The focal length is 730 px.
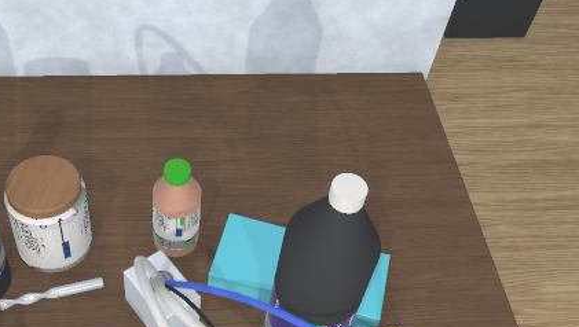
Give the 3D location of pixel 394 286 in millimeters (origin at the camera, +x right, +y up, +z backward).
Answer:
(129, -153, -909)

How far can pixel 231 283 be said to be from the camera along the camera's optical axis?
844 millimetres

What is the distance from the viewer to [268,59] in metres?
1.11

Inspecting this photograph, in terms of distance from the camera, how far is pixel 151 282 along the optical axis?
2.584ft

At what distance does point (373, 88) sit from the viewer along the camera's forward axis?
3.733ft

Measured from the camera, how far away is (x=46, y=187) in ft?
2.58

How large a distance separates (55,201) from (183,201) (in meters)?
0.14

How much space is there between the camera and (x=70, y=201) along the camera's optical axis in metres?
0.78

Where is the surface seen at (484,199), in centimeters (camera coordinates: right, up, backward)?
(51.7, -9.7, -195.5)

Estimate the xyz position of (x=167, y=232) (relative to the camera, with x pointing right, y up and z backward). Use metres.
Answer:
(-0.145, -0.082, -0.857)

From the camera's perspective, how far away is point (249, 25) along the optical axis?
3.443 ft

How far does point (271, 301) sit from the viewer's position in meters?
0.73

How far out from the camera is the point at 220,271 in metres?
0.84
